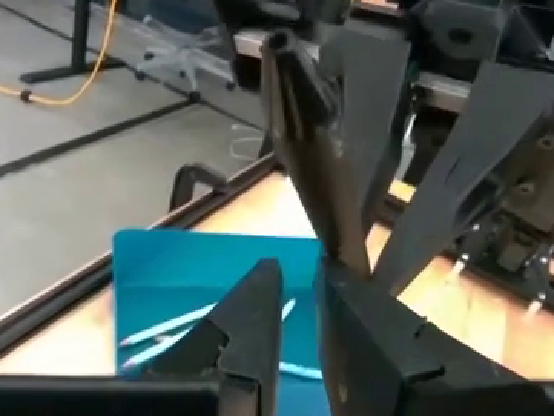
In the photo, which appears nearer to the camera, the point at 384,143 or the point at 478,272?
the point at 384,143

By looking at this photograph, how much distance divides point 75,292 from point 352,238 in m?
0.423

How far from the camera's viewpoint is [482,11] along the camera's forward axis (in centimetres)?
14.5

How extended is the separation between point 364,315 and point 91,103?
282.1 centimetres

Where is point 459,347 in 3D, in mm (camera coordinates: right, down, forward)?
(24, 18, 67)

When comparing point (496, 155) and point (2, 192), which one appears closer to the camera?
point (496, 155)

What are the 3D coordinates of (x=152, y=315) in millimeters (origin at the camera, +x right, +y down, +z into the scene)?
(-121, 104, 481)

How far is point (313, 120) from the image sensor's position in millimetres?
66

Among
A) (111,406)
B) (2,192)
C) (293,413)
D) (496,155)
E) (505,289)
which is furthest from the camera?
(2,192)

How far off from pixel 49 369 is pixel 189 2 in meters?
2.969

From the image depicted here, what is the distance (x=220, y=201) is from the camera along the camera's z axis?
2.192ft

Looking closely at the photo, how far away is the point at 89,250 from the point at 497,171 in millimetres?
1758

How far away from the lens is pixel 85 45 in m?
2.880

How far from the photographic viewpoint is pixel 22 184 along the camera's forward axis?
1925 mm

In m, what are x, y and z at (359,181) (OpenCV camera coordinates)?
(0.024, -0.008, 0.146)

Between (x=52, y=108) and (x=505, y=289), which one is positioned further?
(x=52, y=108)

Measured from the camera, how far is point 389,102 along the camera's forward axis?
0.149m

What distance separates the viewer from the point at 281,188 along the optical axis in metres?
0.760

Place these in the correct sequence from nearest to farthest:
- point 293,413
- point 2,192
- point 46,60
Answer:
point 293,413
point 2,192
point 46,60

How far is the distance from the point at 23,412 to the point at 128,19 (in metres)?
3.830

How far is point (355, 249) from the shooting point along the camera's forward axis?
10.0 cm

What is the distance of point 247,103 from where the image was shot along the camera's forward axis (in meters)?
3.200

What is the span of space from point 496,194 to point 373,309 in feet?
0.306
